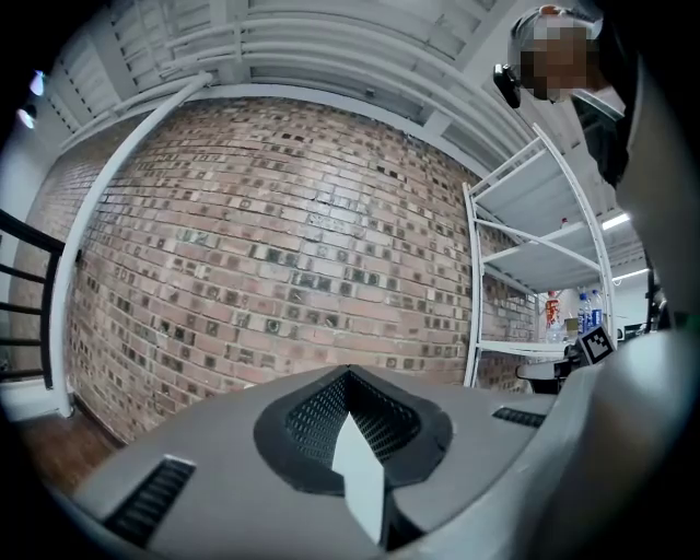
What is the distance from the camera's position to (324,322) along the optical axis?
569 mm

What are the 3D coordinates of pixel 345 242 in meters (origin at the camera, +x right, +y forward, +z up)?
(-0.020, 0.651, 0.142)

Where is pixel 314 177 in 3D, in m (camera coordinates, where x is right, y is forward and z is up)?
(-0.164, 0.683, 0.460)

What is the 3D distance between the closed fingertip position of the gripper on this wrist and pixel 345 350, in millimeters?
501

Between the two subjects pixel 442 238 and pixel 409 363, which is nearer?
pixel 409 363

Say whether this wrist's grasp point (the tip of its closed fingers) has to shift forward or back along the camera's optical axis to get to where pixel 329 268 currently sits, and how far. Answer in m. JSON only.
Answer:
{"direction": "forward", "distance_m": 0.504}

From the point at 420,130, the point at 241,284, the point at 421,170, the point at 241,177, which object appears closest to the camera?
the point at 241,284

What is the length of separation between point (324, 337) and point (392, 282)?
34.1cm

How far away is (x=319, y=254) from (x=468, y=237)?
2.853 ft

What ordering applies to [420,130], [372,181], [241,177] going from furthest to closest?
[420,130]
[372,181]
[241,177]

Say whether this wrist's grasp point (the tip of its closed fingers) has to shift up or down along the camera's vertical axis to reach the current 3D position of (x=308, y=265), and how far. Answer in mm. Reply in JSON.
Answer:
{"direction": "up", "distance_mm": 99}

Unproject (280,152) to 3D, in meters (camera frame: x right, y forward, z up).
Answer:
(-0.346, 0.672, 0.624)

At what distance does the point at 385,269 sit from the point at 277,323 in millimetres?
461

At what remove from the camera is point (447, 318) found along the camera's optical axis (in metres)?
0.699

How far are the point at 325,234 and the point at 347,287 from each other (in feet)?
0.738

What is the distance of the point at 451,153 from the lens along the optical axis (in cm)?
104.4

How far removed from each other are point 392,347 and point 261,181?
894 mm

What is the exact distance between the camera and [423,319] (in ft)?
2.184

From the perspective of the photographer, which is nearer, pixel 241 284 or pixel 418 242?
pixel 241 284

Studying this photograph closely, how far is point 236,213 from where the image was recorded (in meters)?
0.566

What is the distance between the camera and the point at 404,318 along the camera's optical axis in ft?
2.116

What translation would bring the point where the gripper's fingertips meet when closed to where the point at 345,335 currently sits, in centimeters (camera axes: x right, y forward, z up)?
(-2.6, 46.6, -15.5)

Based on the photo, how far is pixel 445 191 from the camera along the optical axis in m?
0.890

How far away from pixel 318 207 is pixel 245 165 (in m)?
0.433

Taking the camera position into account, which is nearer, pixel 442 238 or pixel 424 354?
pixel 424 354

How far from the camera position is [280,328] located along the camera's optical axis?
52.8cm

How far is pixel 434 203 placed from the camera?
83.6 cm
